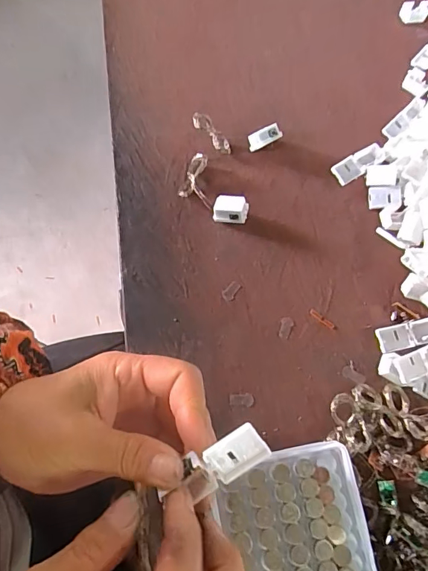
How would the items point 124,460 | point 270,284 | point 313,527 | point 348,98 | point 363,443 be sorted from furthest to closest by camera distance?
point 348,98 → point 270,284 → point 363,443 → point 313,527 → point 124,460

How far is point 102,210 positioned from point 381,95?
872 millimetres

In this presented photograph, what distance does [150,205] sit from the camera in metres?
0.383

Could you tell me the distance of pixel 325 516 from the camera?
0.863 feet

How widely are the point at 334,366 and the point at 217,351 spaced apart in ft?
0.303

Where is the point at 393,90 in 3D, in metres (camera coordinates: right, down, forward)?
(0.184, -0.199, 0.459)

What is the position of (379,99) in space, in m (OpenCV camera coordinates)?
(0.166, -0.186, 0.451)

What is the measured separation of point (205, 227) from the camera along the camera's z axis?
1.243 feet

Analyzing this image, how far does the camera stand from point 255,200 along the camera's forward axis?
39.3 centimetres

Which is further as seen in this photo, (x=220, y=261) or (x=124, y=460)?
(x=220, y=261)

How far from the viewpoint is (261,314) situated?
0.352 metres

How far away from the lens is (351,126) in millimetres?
437

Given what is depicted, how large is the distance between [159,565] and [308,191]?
32.3 cm

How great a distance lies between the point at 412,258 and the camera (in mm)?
364

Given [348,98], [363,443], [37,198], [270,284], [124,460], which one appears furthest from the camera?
[37,198]

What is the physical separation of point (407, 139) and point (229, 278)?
213 millimetres

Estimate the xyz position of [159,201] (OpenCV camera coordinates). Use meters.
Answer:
(-0.047, -0.073, 0.384)

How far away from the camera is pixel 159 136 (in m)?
0.418

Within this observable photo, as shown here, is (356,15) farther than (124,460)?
Yes

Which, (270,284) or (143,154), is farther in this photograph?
(143,154)

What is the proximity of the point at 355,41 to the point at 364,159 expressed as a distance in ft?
0.563

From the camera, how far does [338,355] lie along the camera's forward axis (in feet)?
1.125

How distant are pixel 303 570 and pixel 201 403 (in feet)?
0.428
